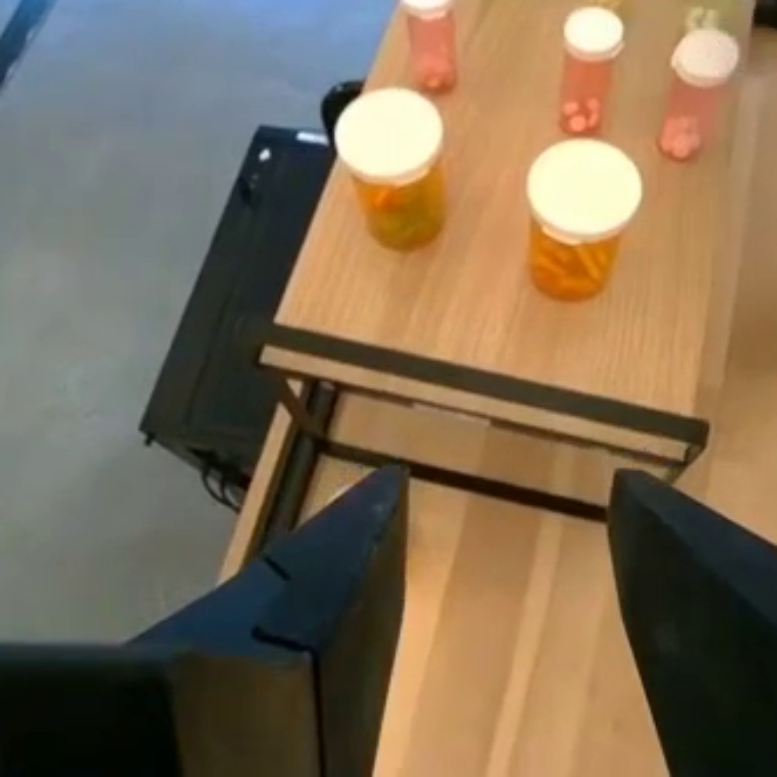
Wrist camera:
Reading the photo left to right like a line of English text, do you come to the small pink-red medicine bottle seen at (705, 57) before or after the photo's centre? after
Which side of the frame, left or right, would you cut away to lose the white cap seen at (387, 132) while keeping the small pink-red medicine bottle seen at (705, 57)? left
